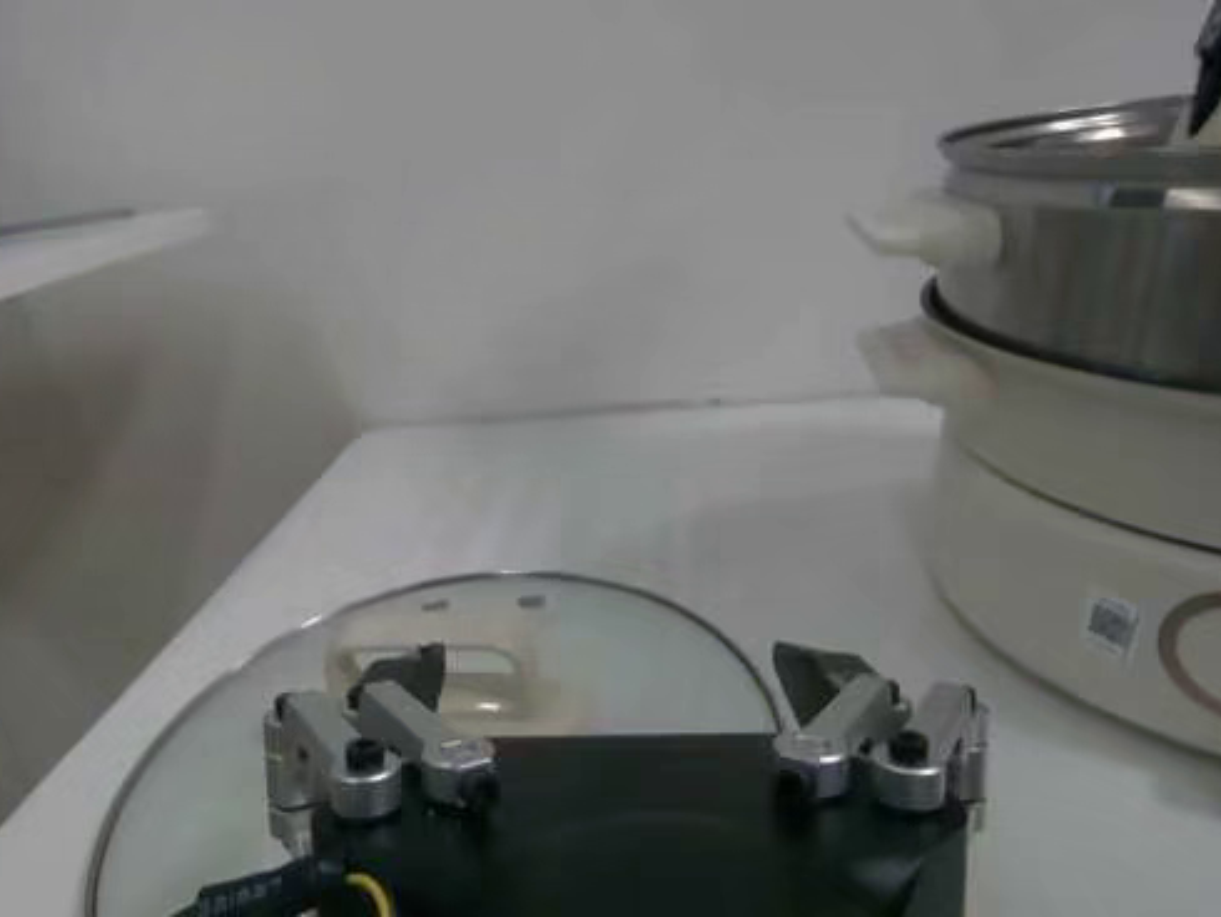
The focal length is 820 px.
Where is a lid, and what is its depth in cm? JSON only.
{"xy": [574, 654], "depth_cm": 40.6}
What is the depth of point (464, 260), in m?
0.682
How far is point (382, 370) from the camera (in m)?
0.728
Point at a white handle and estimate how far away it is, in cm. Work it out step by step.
Pixel: (935, 228)
Endpoints: (853, 229), (1000, 229)
Span in pixels = 1000 − 853 = 147 px
Real span ≈ 5.6 cm
Distance from the camera = focal length × real span ÷ span in pixels = 820 × 5.6 ÷ 147 = 31.2 cm
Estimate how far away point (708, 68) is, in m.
0.603
